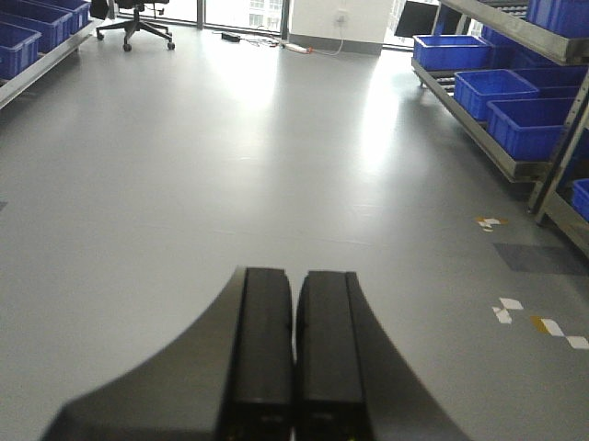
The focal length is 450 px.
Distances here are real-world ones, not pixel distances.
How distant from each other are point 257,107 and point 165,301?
1.743 meters

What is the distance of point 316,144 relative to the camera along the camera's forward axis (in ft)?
8.169

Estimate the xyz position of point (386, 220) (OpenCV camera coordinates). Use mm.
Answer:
(429, 83, 1920)

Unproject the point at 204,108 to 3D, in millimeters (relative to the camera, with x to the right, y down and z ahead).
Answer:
(-481, -556, 2757)

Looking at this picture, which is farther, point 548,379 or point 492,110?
point 492,110

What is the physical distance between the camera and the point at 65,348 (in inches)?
48.53

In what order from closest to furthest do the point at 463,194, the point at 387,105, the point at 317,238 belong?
the point at 317,238
the point at 463,194
the point at 387,105

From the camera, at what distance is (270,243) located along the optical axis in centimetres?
170.5

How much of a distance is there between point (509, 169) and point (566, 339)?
0.892 metres

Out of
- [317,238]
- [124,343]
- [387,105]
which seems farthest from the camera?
[387,105]

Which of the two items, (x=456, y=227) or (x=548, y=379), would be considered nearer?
(x=548, y=379)

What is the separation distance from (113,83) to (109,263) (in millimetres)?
1825

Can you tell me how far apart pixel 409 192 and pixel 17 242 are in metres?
1.618

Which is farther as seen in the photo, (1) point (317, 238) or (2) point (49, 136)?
(2) point (49, 136)

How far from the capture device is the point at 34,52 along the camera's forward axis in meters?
2.502

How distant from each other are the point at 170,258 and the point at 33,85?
1873 mm

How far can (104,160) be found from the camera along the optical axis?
2.090 meters

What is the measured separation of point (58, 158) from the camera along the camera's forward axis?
2062 millimetres

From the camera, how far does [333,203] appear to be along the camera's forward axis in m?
1.992

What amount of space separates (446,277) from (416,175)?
0.772 meters

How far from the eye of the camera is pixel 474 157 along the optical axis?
256.4cm

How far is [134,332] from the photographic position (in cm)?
130.0

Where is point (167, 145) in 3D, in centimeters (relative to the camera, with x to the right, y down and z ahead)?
(-58.8, -27.6, 228.6)
